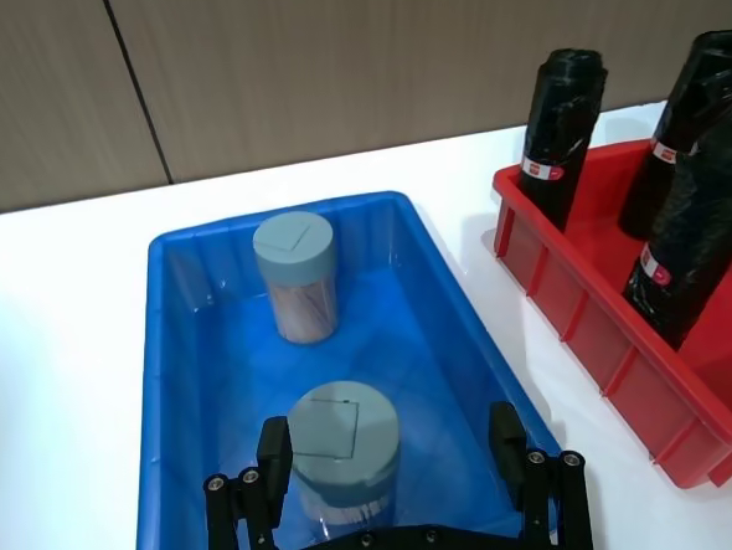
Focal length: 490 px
Input: Checking: how far is the point at (489, 368) from my camera right now? Roughly is fine.
Output: 245 mm
Input: The black rolls near (563, 111) — depth? Roughly is fine.
Output: 293 mm
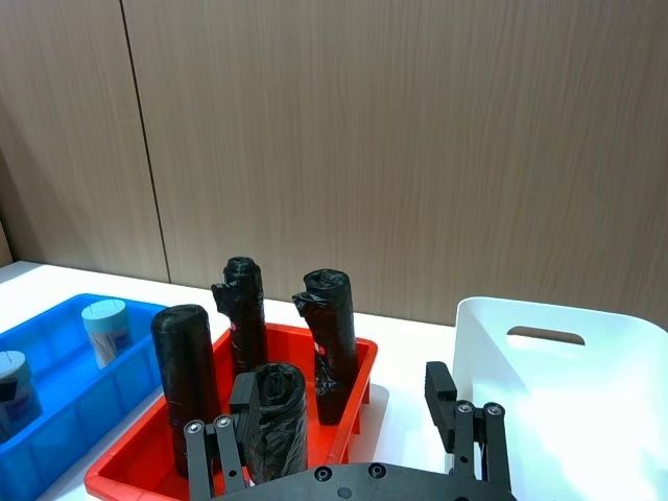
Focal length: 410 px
Input: Checking: how far is the point at (199, 458) from my camera right now? Roughly is fine.
Output: 123 mm
Input: The translucent white plastic bin near (585, 419) — depth? Roughly is fine.
Output: 439 mm
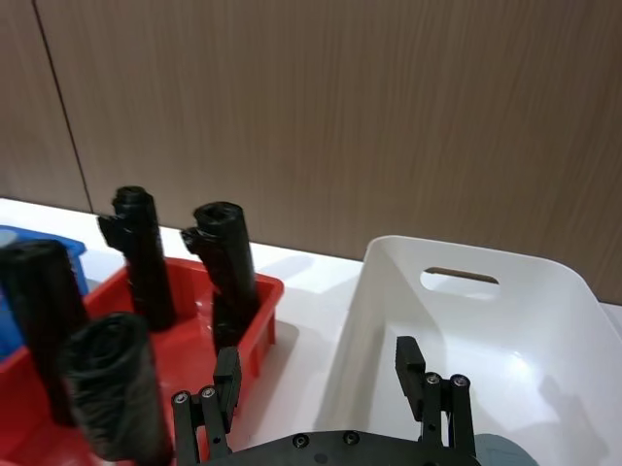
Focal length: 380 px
Input: Checking: how far is the pale-blue lid near (510, 450) from my camera right now? Roughly is fine.
Output: 234 mm
Input: The point at (312, 347) — depth? Roughly is fine.
Output: 422 mm
